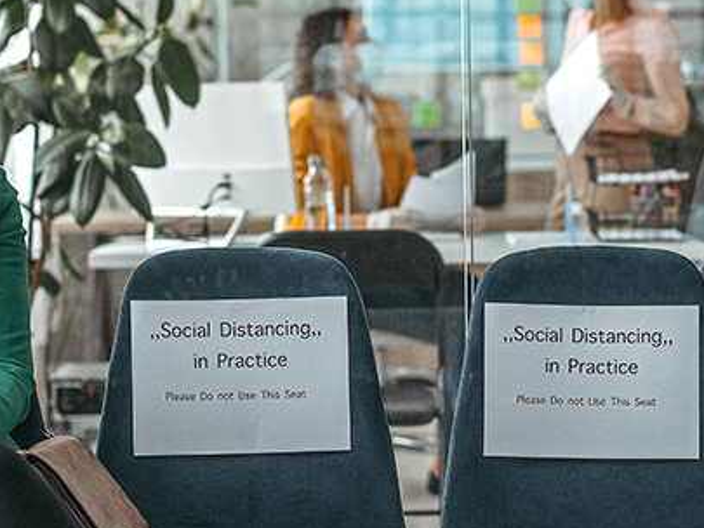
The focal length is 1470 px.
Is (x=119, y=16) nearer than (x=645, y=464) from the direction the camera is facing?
No

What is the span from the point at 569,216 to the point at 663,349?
656mm

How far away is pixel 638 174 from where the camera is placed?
2.94 m

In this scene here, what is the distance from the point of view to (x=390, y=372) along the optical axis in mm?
2899

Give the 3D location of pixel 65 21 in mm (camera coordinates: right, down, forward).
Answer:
(-582, -494, 3009)

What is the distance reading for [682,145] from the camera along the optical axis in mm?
2934

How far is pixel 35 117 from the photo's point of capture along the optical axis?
299 centimetres

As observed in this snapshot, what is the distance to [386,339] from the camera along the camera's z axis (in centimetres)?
288

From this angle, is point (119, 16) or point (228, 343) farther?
point (119, 16)

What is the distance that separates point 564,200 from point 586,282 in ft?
2.06

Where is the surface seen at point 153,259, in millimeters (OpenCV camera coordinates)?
(-321, -8, 2404)

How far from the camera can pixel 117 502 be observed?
209cm

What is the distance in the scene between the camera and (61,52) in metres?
3.04

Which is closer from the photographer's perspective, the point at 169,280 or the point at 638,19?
the point at 169,280

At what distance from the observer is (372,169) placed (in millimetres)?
3129

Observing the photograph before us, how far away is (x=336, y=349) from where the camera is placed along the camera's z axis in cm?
236

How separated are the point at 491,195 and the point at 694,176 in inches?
16.2

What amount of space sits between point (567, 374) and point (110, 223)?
1.13 m

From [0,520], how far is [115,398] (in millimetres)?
490

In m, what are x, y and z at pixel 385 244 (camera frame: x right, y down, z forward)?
(0.07, -0.04, 2.94)

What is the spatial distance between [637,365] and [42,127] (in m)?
1.39
